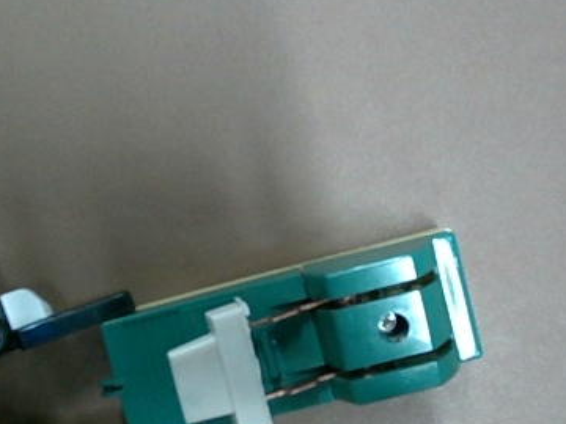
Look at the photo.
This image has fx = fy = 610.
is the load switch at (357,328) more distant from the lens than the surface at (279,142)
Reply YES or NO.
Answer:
NO
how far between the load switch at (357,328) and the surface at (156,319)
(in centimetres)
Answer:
6.5cm
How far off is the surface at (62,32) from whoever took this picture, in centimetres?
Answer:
23.1cm
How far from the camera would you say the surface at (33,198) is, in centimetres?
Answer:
22.9cm
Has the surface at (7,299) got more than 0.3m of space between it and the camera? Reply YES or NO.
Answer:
NO
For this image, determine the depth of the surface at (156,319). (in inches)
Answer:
7.7in
